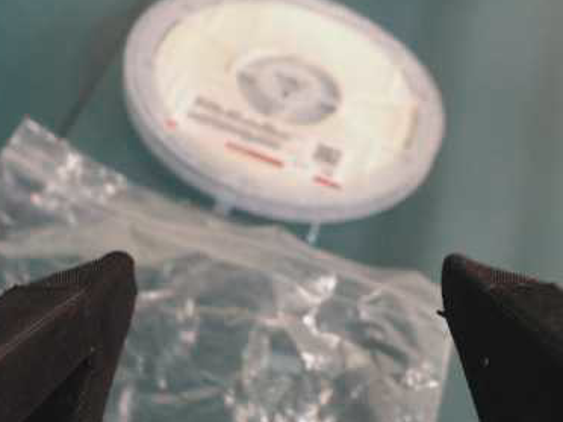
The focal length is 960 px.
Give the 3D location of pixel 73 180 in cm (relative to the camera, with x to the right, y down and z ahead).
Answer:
(-8.1, -1.2, 38.1)

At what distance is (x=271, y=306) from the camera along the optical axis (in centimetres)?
37.3

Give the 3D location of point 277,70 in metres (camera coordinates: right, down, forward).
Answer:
(-0.002, -0.066, 0.450)

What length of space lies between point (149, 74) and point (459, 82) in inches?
6.28

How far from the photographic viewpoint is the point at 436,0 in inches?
20.62

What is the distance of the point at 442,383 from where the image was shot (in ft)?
1.217

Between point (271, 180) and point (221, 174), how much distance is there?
2.2 cm

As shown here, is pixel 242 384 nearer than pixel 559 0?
Yes

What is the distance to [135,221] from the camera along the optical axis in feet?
1.246

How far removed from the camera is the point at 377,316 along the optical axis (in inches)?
14.99

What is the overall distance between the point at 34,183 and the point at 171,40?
106 mm

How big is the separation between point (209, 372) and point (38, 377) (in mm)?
241

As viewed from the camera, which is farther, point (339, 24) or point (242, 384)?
point (339, 24)

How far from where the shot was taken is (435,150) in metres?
0.444

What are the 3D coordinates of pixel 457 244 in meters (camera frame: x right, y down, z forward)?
(0.077, 0.014, 0.416)

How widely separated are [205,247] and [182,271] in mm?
16

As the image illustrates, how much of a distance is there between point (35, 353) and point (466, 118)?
38.3 centimetres

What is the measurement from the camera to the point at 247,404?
0.344 m

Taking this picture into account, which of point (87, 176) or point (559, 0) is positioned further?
point (559, 0)

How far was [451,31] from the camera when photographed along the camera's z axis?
1.672ft

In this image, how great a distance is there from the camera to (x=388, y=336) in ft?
1.234
